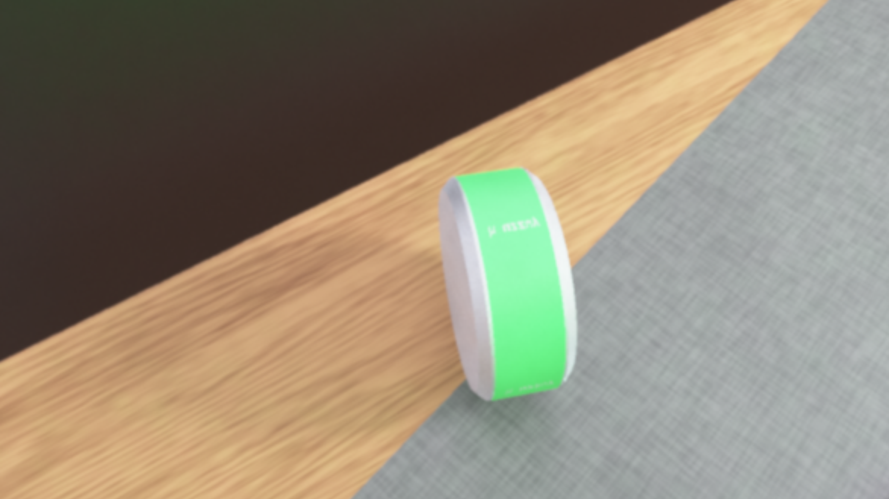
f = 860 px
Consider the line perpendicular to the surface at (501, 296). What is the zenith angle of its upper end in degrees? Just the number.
34

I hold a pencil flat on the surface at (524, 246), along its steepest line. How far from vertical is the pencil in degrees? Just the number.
76

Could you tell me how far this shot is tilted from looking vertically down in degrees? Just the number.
33

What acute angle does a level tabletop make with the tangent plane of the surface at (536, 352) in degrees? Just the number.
66

